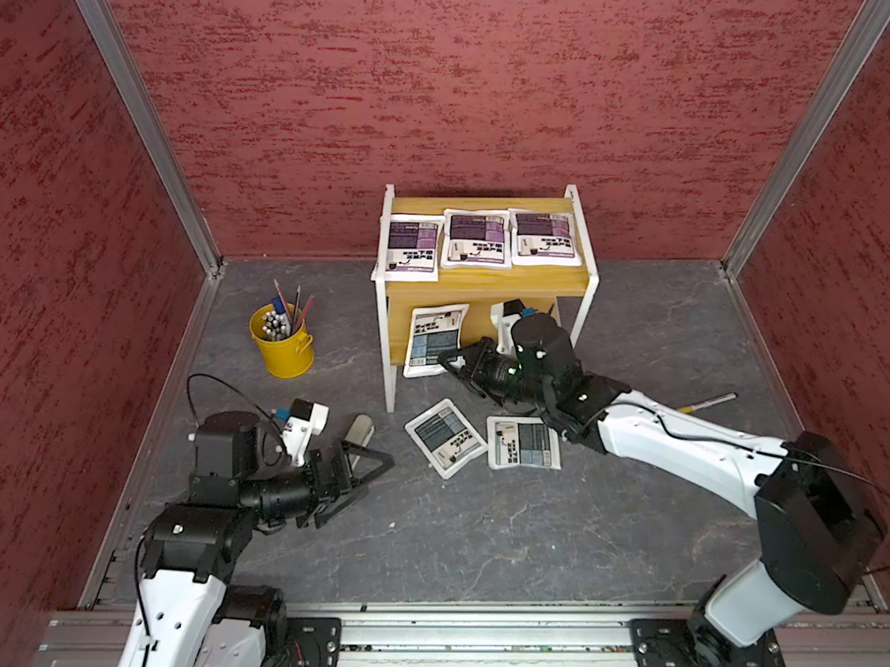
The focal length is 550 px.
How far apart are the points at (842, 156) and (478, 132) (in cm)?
63.3
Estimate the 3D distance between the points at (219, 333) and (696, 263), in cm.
105.4
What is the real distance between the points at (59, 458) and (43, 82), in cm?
52.9
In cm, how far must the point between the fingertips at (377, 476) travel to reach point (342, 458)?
9.4
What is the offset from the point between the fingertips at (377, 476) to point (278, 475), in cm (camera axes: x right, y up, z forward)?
-10.4, 2.3, -7.5
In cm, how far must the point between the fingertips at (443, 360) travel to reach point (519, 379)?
14.9
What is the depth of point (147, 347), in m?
1.019
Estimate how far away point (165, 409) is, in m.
1.043
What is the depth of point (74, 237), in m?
0.822
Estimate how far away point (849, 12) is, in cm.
85.9
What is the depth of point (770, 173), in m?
1.083
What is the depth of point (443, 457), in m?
0.929
